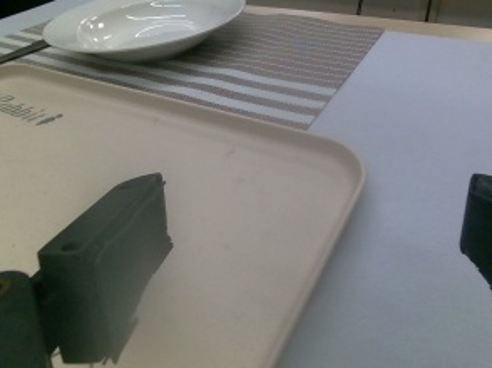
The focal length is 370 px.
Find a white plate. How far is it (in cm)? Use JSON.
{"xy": [144, 24], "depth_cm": 43.9}
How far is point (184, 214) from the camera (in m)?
0.202
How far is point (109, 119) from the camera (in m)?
0.282
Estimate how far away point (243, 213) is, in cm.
20.1
